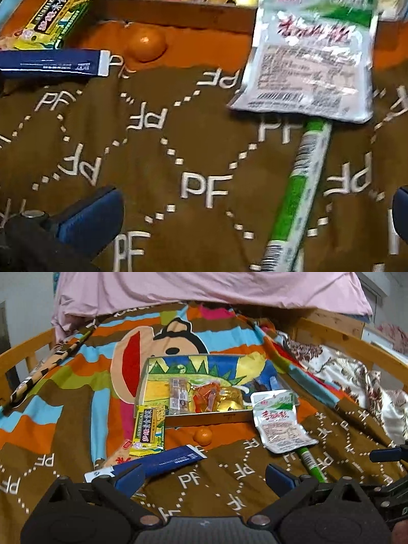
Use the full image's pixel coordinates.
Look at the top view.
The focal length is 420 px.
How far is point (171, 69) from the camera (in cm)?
34.8
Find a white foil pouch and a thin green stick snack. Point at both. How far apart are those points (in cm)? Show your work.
White foil pouch: pixel (310, 50), depth ≈ 33.3 cm
Thin green stick snack: pixel (298, 207), depth ≈ 23.3 cm
Offset in the image plane ≈ 10.0 cm
Depth offset = 33.3 - 23.3 = 10.0 cm
Straight-line distance = √(offset in the image plane² + depth offset²) = √(10.0² + 10.0²) = 14.1 cm
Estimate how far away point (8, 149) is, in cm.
27.0
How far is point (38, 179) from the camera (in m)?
0.250
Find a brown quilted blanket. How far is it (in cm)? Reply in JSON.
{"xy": [197, 151], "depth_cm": 28.2}
